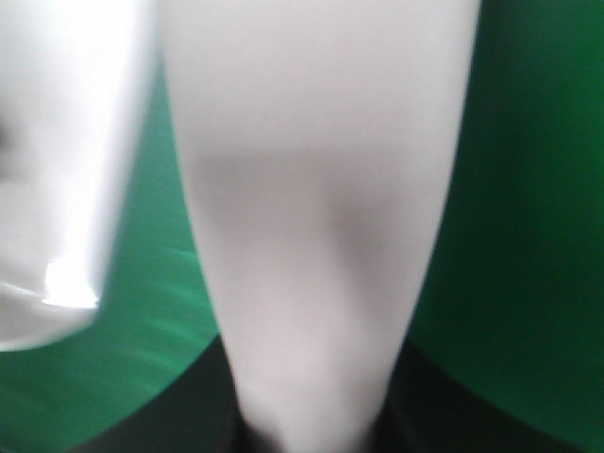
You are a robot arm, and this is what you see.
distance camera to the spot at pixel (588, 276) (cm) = 20.6
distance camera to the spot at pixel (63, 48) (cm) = 20.7
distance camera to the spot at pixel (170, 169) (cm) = 21.6
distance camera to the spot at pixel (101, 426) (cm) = 25.2
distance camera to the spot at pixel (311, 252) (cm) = 7.1
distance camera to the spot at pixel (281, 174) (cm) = 7.0
